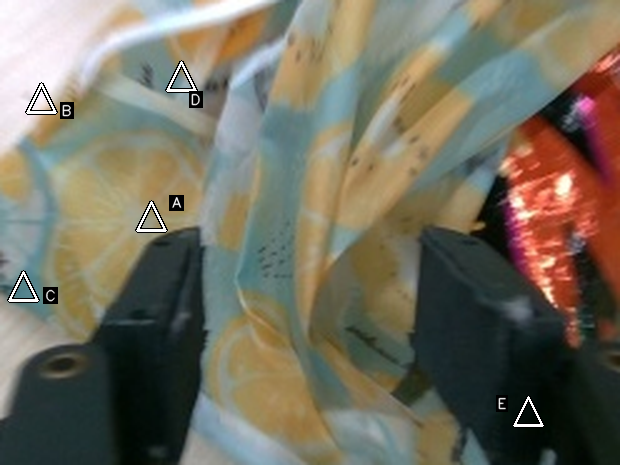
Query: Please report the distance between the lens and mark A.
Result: 8.0 inches
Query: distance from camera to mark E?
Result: 2.9 inches
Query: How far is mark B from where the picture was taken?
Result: 9.4 inches
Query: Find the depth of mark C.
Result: 7.8 inches
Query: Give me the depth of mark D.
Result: 8.1 inches
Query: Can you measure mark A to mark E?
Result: 6.4 inches
